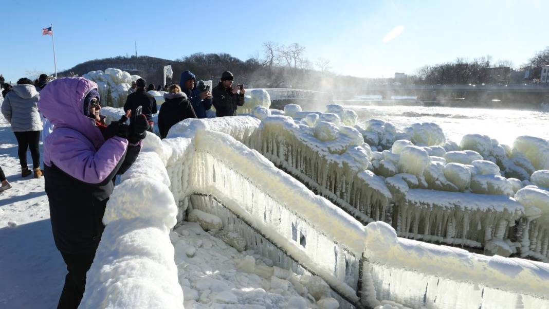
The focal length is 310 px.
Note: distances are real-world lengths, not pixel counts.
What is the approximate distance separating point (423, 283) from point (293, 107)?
6290 millimetres

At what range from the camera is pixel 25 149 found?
5406 mm

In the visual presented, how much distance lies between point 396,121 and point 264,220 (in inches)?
505

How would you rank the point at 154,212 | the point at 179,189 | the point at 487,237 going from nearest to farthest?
the point at 154,212, the point at 179,189, the point at 487,237

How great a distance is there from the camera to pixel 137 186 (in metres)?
1.70

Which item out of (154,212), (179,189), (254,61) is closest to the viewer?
(154,212)

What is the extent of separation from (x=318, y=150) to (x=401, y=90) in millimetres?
46415

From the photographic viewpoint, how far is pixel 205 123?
354 cm

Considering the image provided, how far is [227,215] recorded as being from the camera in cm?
337

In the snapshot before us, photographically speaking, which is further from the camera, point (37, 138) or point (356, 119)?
point (356, 119)

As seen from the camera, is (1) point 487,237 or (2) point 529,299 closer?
(2) point 529,299

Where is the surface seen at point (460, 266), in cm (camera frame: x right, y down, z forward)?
(145, 87, 244)

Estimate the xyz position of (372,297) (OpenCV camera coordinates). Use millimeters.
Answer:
(850, 1239, 2699)

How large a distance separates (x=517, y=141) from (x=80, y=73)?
8456 centimetres

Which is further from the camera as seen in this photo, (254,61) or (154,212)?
(254,61)

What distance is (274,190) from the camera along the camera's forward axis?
2.97 metres

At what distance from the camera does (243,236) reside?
332 centimetres

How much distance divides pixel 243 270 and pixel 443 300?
1.68 m

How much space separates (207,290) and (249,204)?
3.27 ft

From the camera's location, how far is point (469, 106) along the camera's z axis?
35.4 m

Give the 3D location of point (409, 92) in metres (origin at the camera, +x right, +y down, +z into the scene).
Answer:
(20.13, -9.28, 46.62)

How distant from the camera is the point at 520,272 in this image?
2342 mm

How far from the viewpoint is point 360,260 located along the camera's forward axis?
268 cm
